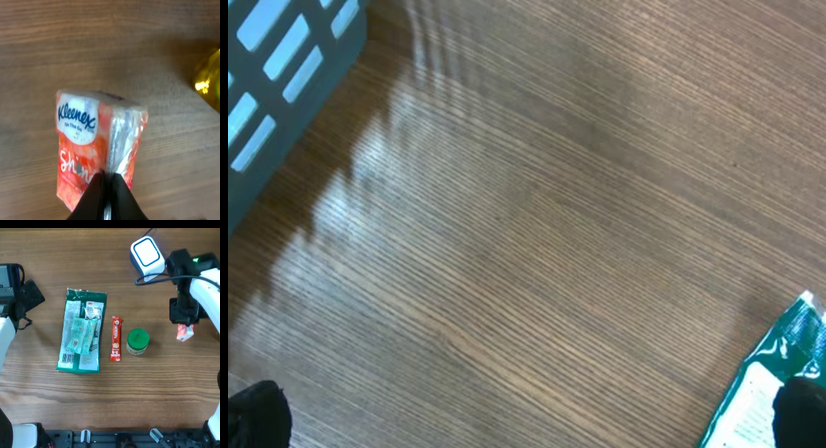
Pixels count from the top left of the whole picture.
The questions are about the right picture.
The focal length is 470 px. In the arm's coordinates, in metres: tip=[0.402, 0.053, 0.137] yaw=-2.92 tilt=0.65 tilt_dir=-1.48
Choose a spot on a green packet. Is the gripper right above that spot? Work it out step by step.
Green packet: pixel (759, 412)
Spot straight below the gripper: (501, 360)
Gap right in the picture ≈ 0.133 m
Gap up in the picture ≈ -0.026 m
Picture right, in the arm's axes = (cos(yaw), sin(yaw)) = (cos(-2.92), sin(-2.92)) = (-0.976, -0.220)
Picture up, in the arm's axes = (-sin(yaw), cos(yaw)) = (0.220, -0.976)
Move = gap right · picture right + gap up · picture up = 0.133 · (-0.976, -0.220) + (-0.026) · (0.220, -0.976) = (-0.136, -0.004) m
Target = tip + move = (0.402, 0.053) + (-0.136, -0.004) = (0.266, 0.049) m
Distance to move = √((-0.136)² + (-0.004)²) = 0.136 m
Lined up (within 0.02 m)? 0.136 ≥ 0.02, so no
